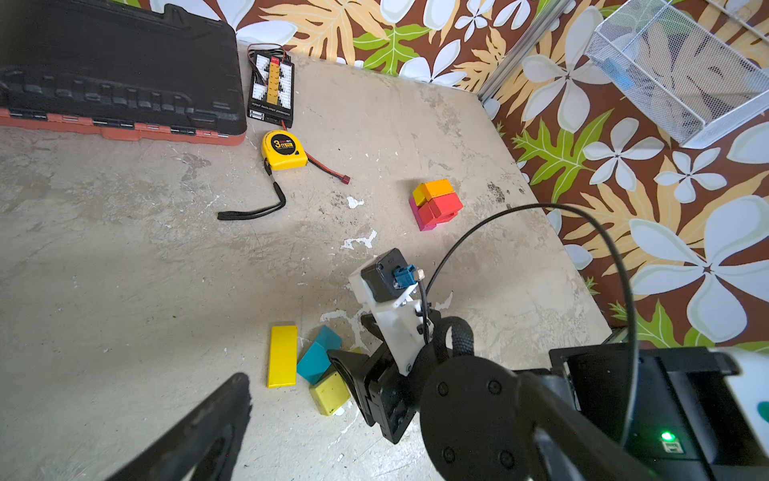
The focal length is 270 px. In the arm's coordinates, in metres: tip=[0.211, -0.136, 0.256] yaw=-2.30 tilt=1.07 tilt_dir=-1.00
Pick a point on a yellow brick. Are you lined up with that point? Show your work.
Yellow brick: at (281, 376)
Going straight down, the gripper lands at: (278, 408)
Error right in the image ≈ -0.004 m
Error up in the image ≈ 0.027 m
Image right, in the arm's axes = (cos(yaw), sin(yaw)) = (cos(-2.30), sin(-2.30)) = (-0.666, -0.746)
Image up, in the arm's axes = (-sin(yaw), cos(yaw)) = (0.746, -0.666)
Move = error right * image right + error up * image up = -0.004 * (-0.666, -0.746) + 0.027 * (0.746, -0.666) = (0.023, -0.015) m
Target = tip + move = (0.211, -0.136) + (0.023, -0.015) = (0.234, -0.151) m
Length of the move = sqrt(0.023^2 + (-0.015)^2) = 0.027 m
Lined up (within 0.02 m)? 0.027 >= 0.02, so no
